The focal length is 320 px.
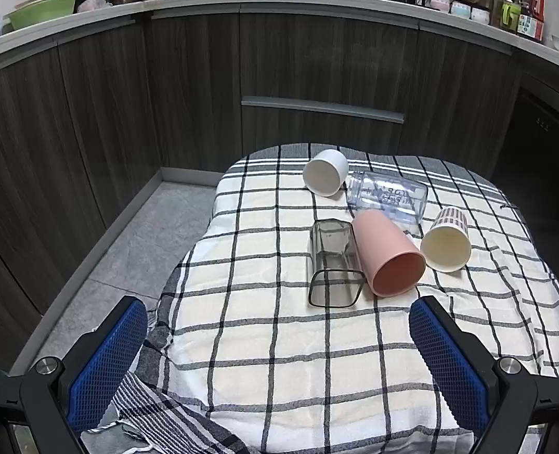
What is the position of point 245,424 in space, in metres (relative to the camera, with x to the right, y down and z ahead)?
(-0.032, 0.187, 0.260)

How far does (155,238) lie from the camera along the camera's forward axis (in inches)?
46.19

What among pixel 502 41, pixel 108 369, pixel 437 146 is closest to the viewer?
pixel 108 369

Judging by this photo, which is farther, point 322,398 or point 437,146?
point 437,146

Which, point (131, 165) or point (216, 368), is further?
point (131, 165)

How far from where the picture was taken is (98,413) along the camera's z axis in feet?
0.223

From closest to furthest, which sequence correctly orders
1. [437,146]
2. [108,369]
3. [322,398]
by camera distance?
[108,369] → [322,398] → [437,146]

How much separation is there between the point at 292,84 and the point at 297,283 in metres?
0.856

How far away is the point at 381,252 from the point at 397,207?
0.173 meters

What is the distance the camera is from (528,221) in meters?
0.785

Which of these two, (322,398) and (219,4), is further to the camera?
(219,4)

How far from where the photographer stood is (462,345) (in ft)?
0.255

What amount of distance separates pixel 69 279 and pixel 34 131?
48.6cm

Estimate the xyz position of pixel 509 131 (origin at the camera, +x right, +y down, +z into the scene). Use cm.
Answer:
(84.1, -33.3, 90.8)

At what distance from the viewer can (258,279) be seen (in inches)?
15.86

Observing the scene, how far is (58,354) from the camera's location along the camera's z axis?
0.749 metres

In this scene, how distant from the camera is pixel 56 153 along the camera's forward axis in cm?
72.6

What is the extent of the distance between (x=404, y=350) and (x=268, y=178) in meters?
0.385

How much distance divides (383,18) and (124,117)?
960 millimetres

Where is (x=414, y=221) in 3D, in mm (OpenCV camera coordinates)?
(215, -6, 481)

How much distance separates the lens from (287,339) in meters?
0.337

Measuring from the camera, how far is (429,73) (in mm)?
908

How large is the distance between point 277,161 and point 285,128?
0.568 meters
